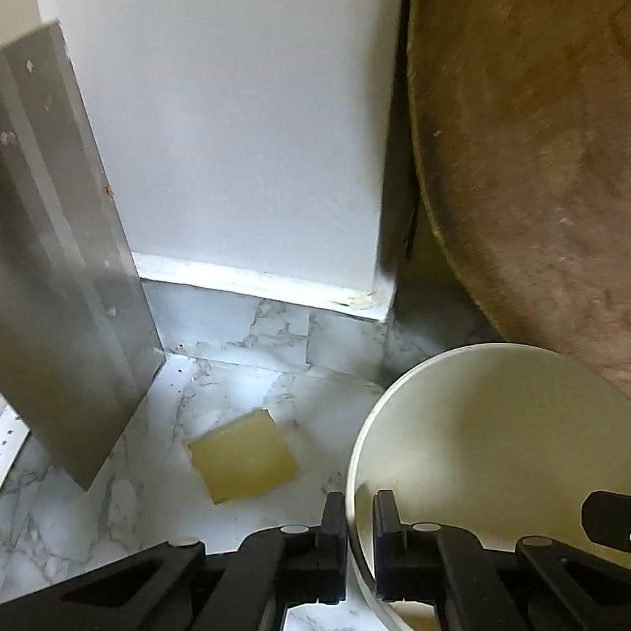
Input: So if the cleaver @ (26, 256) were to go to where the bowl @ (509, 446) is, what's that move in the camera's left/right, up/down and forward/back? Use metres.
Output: Right by 0.188 m, then down by 0.074 m, then forward by 0.029 m
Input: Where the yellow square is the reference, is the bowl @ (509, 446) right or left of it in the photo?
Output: Right
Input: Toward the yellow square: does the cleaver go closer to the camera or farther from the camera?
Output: Farther
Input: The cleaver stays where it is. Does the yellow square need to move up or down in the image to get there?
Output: Up
